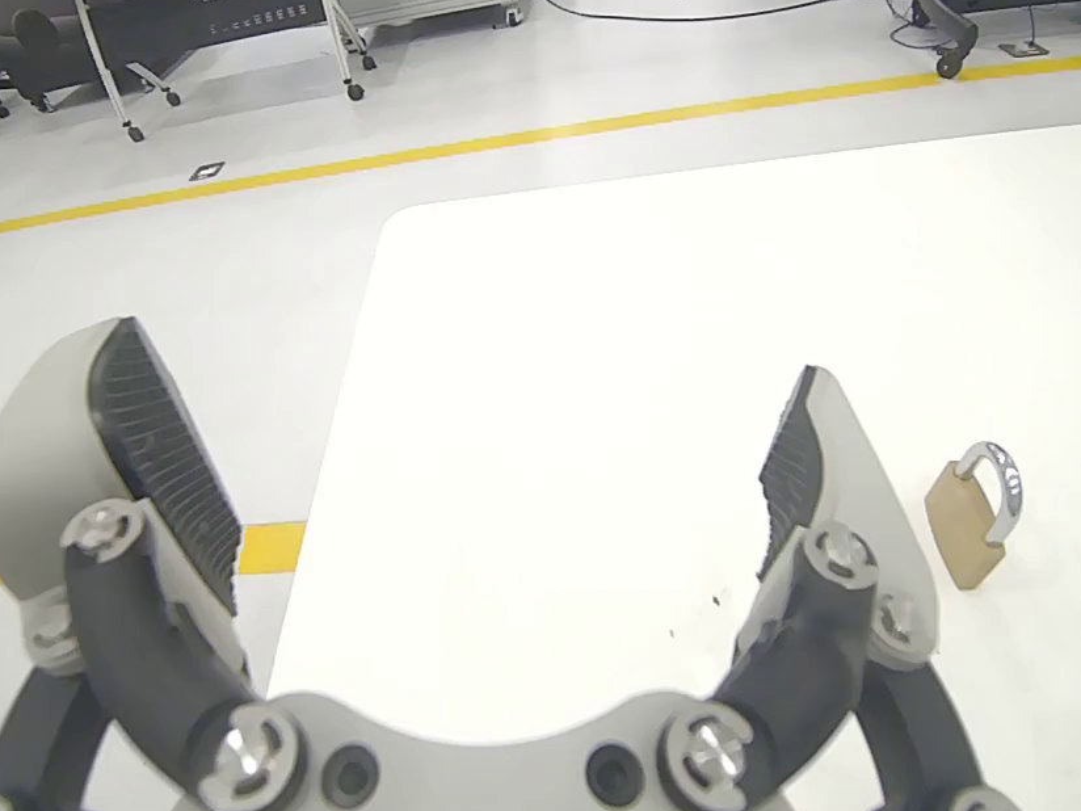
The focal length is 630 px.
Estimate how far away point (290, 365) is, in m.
1.535
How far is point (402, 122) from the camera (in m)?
2.447
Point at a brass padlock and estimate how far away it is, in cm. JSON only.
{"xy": [970, 532], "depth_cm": 25.0}
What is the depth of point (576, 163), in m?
2.002
